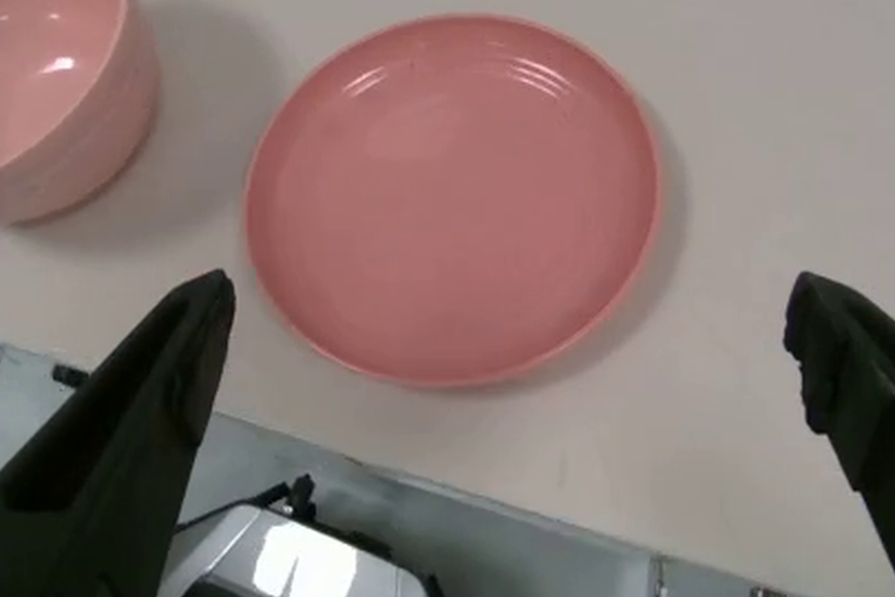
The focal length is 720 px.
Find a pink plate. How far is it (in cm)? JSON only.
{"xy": [451, 208], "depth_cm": 31.3}
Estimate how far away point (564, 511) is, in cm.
25.9
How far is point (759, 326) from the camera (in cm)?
27.4
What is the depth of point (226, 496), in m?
1.07
